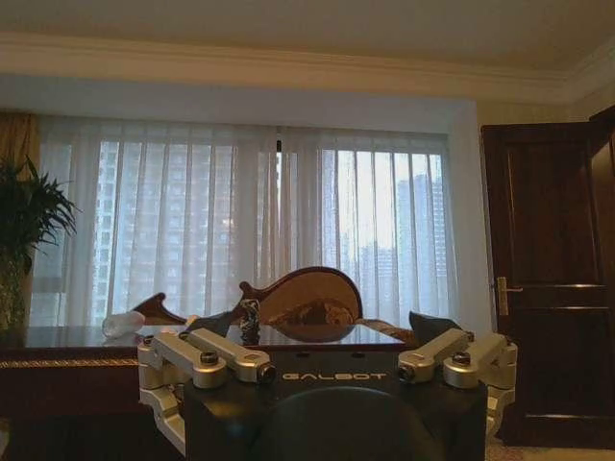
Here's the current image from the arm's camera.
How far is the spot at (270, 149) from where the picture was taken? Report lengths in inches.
Around 130.7 in.
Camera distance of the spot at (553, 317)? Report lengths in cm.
The depth is 224.1 cm.
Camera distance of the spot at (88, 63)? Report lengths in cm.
Maybe 232.3 cm.
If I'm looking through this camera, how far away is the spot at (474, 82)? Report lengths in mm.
Roughly 2575 mm from the viewpoint.
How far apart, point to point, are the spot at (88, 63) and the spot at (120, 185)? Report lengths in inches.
About 41.6 in, straight-line.
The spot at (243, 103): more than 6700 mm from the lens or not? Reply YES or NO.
NO
